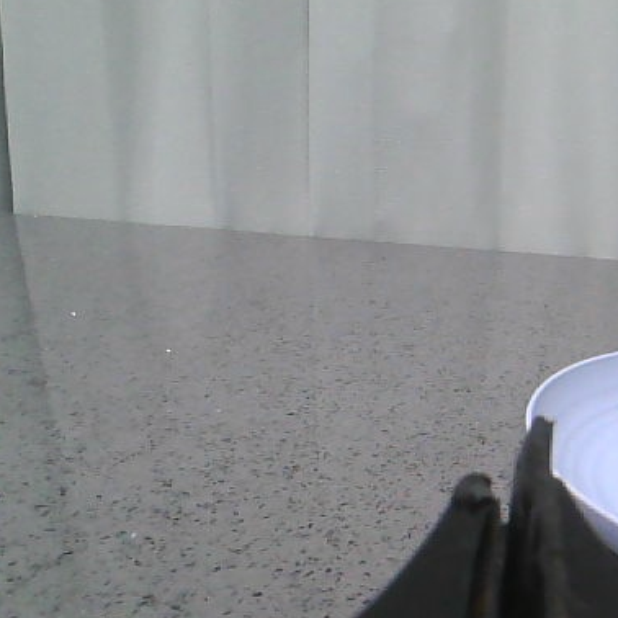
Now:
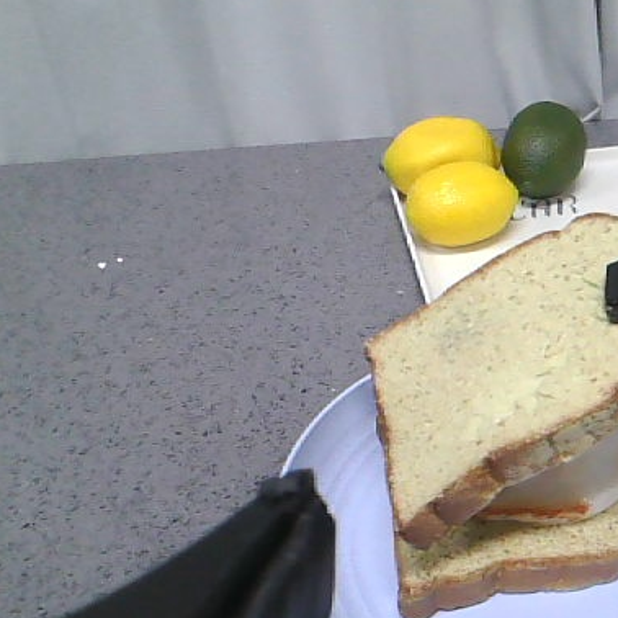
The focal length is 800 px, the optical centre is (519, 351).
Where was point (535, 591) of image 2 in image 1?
out of view
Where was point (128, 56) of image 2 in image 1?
[436, 159]
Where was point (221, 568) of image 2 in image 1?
on the gripper
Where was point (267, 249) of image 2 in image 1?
[521, 302]
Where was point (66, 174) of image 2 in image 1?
[359, 247]
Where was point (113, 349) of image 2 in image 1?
[383, 333]
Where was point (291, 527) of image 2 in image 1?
on the gripper
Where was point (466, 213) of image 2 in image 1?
out of view
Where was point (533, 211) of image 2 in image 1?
out of view
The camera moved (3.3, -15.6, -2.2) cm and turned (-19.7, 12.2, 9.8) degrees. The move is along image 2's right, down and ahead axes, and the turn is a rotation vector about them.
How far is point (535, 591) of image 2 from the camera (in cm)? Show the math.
Match in image 1: out of view, so can't triangulate
Estimated depth ≈ 34.9 cm
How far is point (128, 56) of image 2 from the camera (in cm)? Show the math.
Match in image 1: (436, 159)
Lens distortion: small
Corrected for the turn = (436, 159) rotated by (19.7, -12.2, -9.8) degrees = (160, -155)
Disparity in y = -155 - 56 = -211 px
Pixels from centre = -155 - 351 = -506 px
Depth = (focal length · move down - pixels from centre · move ahead) / disparity = (800 · (-15.6) - (-506) · (-2.2)) / (-211) = (-12480 - 1113.2) / (-211) = -13593.2 / (-211) = 64.4 cm
